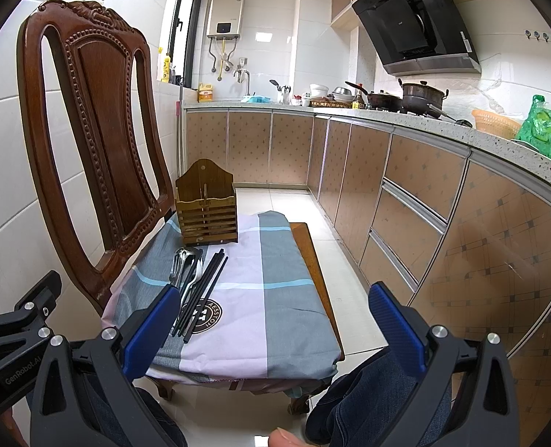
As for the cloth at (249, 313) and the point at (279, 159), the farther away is the point at (279, 159).
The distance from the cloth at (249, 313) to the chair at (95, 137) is 41.7cm.
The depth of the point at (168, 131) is 133.8cm.
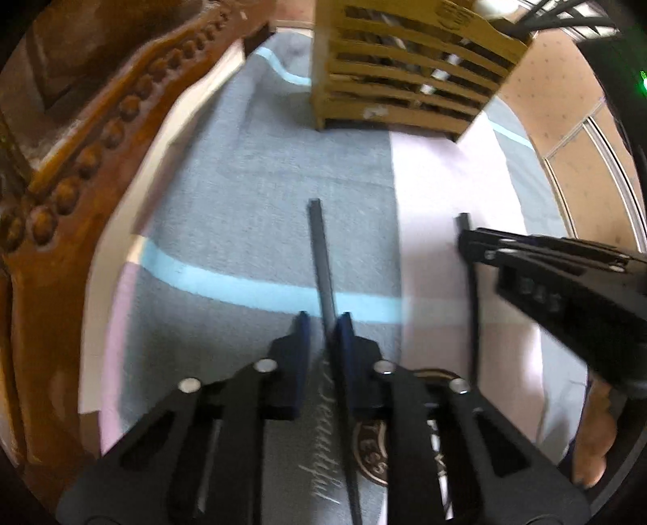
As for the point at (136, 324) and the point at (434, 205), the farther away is the point at (434, 205).
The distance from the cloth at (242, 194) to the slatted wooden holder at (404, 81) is 14.2cm.
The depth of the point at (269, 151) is 15.6cm.
